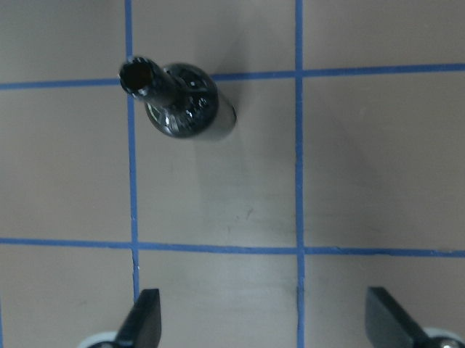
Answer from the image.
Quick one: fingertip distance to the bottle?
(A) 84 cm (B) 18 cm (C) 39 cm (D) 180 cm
B
